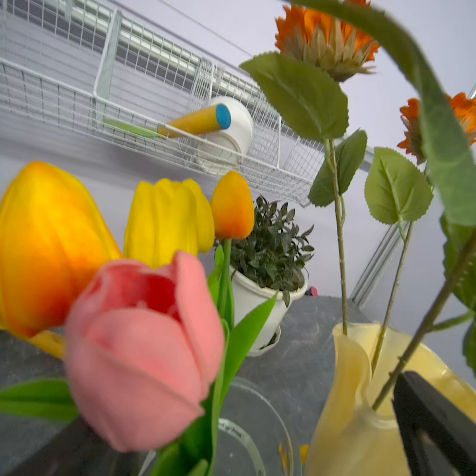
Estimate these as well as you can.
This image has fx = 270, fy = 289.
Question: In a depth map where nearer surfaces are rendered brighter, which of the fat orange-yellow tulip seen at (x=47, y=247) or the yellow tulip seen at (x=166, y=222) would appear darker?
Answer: The yellow tulip.

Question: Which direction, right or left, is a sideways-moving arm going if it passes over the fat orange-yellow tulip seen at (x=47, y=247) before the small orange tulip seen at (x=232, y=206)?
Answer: Right.

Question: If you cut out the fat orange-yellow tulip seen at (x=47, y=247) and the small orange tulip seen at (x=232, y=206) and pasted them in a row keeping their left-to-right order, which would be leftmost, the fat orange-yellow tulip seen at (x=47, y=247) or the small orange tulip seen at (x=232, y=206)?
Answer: The fat orange-yellow tulip.

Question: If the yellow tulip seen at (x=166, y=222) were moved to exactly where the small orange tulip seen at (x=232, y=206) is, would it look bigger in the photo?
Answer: No.

